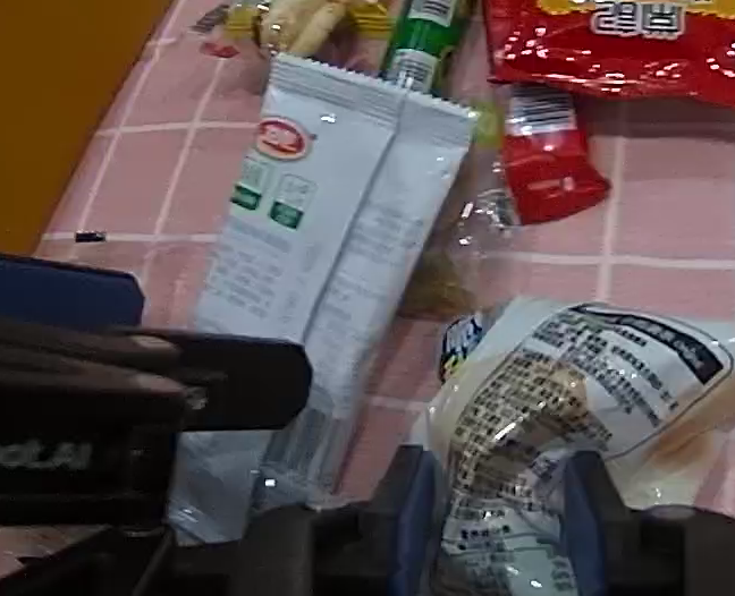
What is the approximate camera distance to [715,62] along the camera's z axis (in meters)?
0.214

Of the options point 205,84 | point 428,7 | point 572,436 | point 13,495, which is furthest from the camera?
point 205,84

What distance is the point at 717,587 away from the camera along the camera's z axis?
75mm

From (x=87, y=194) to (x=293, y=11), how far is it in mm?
107

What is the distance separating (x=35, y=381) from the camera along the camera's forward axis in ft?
0.328

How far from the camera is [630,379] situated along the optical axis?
5.23 inches

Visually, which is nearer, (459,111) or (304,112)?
(459,111)

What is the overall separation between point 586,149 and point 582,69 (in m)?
0.023

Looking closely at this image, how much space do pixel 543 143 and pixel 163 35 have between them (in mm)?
185

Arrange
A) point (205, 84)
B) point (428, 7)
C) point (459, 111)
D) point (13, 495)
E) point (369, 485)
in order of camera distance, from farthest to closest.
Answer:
1. point (205, 84)
2. point (428, 7)
3. point (369, 485)
4. point (459, 111)
5. point (13, 495)

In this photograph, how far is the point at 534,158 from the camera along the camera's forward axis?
23.2 centimetres

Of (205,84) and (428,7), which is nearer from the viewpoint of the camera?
(428,7)

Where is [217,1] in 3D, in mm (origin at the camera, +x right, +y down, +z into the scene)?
(-66, -122, 336)

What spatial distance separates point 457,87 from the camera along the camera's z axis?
0.271m

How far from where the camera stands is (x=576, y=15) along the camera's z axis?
232 mm

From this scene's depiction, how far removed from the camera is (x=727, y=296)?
0.208 m

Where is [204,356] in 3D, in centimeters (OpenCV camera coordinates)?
(-2.9, 1.0, 14.7)

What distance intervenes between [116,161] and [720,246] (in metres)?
0.220

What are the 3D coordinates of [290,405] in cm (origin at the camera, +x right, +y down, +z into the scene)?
(-1.6, 2.1, 16.8)

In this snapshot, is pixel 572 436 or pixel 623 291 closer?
pixel 572 436

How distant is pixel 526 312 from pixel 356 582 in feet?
0.232

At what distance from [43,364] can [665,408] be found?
0.096 meters

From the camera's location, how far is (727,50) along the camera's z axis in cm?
21.4
